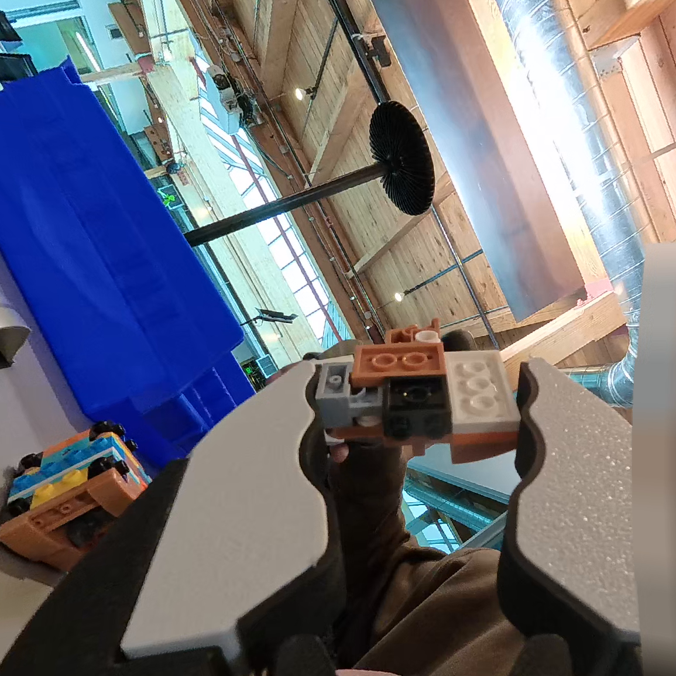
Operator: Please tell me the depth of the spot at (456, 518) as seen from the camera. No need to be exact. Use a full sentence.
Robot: The spot at (456, 518) lies at roughly 462 cm from the camera.
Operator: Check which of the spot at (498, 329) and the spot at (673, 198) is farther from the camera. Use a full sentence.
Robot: Of the spot at (498, 329) and the spot at (673, 198), the more distant from the viewpoint is the spot at (498, 329).
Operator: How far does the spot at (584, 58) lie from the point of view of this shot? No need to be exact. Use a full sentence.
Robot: The photo places the spot at (584, 58) at a depth of 193 cm.
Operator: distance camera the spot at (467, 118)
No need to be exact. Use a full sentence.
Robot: The estimated depth of the spot at (467, 118) from the camera is 247 cm.
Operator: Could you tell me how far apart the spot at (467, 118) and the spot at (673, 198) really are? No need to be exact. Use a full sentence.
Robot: The distance separating the spot at (467, 118) and the spot at (673, 198) is roughly 121 cm.
